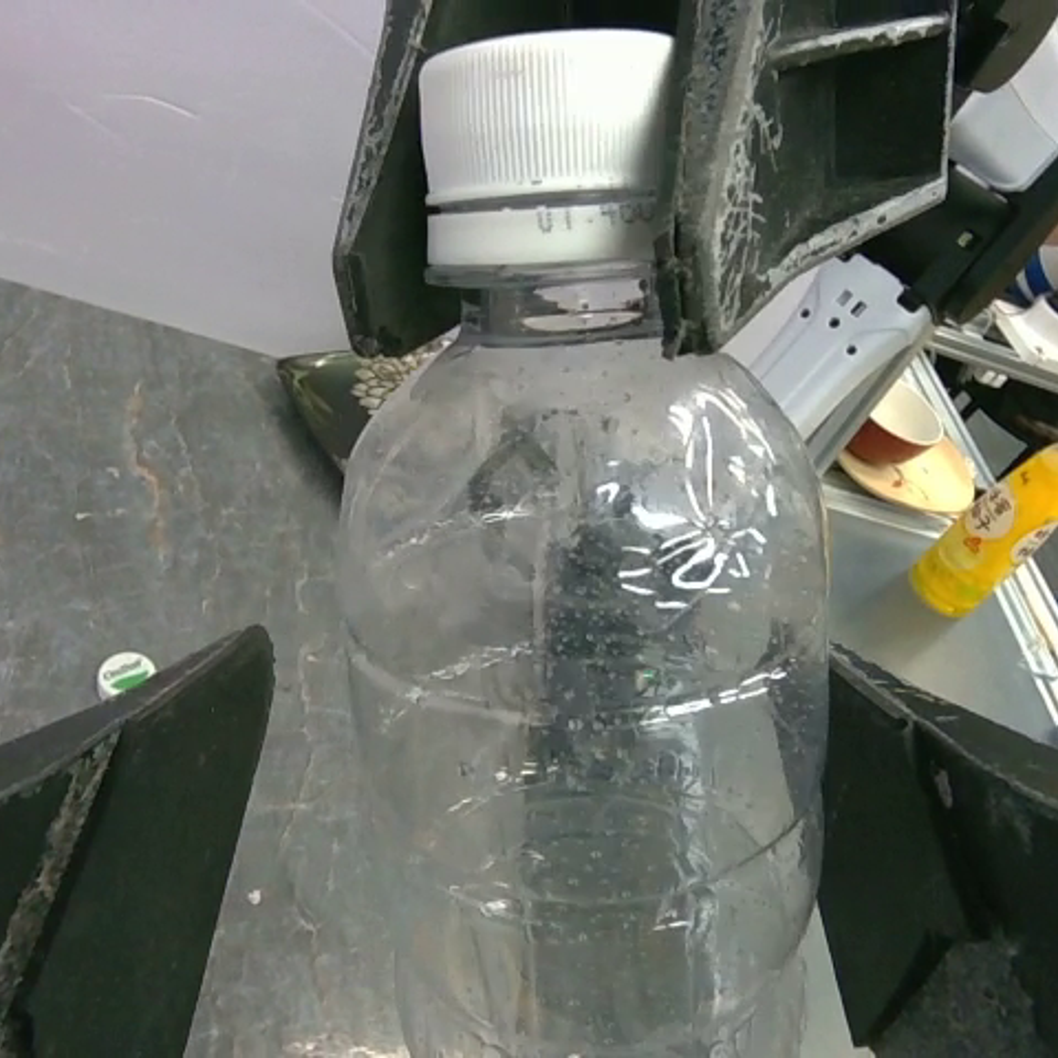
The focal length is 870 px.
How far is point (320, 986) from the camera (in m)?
0.441
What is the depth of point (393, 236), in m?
0.100
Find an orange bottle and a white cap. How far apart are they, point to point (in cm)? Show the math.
Orange bottle: at (1023, 508), depth ≈ 74.0 cm
White cap: at (538, 120), depth ≈ 8.5 cm
Difference in the image plane ≈ 42.7 cm
Depth difference = 74.0 − 8.5 = 65.5 cm
Distance = √(difference in the image plane² + depth difference²) = √(42.7² + 65.5²) = 78.2 cm
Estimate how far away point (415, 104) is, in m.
0.101
